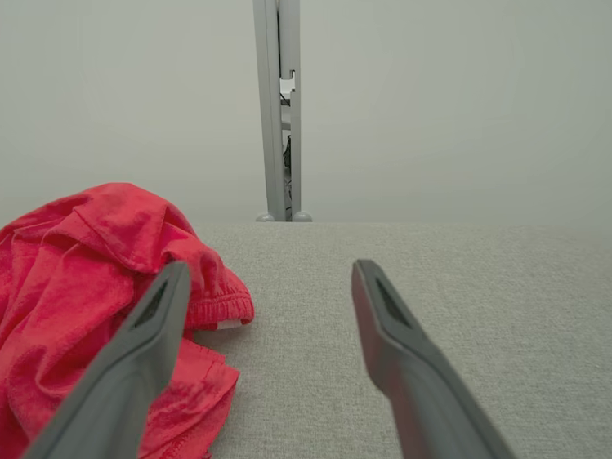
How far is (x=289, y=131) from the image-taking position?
2.389 ft

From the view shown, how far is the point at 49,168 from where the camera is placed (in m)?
0.751

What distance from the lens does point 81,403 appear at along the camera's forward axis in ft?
0.201

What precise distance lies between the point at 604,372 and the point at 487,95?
0.524m

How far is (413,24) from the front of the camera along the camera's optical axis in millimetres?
641

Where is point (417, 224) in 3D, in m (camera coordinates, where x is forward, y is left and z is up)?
(0.492, -0.129, 0.006)

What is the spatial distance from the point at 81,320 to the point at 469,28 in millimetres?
678

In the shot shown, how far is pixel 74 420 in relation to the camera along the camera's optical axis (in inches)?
2.30

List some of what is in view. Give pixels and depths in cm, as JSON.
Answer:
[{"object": "garment", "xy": [69, 318], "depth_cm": 18.0}]

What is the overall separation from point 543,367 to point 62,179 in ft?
2.710

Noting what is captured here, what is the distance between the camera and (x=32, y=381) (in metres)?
0.162

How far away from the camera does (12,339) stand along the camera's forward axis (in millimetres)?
177

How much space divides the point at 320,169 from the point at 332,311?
1.537ft

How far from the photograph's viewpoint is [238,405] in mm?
244

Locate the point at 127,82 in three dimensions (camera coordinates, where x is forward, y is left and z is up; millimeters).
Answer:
(676, 310, 255)

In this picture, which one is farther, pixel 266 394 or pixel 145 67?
pixel 145 67

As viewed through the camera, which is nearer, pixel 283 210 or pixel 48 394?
pixel 48 394

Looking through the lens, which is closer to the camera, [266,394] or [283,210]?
[266,394]
